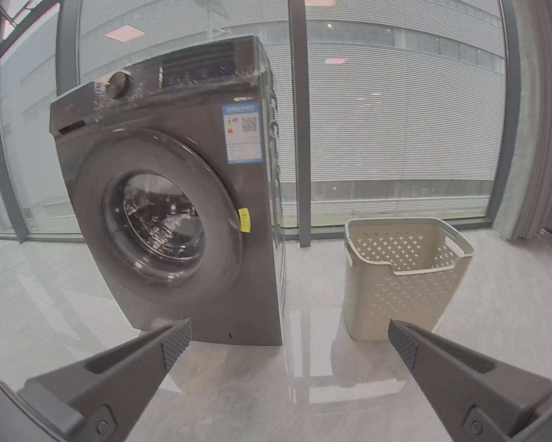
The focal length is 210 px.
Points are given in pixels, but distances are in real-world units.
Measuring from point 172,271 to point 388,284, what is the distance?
58.3 centimetres

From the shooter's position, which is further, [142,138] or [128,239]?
[128,239]

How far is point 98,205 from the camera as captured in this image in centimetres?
47.3

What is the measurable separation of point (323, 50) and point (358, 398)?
4.481 ft

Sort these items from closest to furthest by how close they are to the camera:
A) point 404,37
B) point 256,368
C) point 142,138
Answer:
point 142,138, point 256,368, point 404,37

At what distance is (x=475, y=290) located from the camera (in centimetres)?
72.0

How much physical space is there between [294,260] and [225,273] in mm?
629

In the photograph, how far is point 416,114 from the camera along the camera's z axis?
3.139 feet

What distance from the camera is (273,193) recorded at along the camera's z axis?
45.5cm

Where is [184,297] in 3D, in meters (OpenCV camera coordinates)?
(-0.262, 0.221, 0.574)

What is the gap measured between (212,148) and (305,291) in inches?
28.18

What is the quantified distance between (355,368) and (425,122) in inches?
48.77

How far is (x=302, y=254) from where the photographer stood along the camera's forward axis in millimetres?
1144

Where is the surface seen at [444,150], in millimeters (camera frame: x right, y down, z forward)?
(1014, -420, 1037)

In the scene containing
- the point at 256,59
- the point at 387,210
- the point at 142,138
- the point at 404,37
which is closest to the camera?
the point at 256,59

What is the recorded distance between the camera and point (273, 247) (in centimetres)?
48.4

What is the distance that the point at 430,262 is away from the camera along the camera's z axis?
0.692 m

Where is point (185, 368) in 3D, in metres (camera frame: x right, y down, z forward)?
(-0.296, 0.478, 0.587)

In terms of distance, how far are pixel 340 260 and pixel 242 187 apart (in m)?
0.809

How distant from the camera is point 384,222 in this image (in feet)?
2.278

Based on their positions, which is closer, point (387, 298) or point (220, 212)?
point (220, 212)

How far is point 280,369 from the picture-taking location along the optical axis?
584 mm

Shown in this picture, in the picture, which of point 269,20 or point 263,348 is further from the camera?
point 269,20
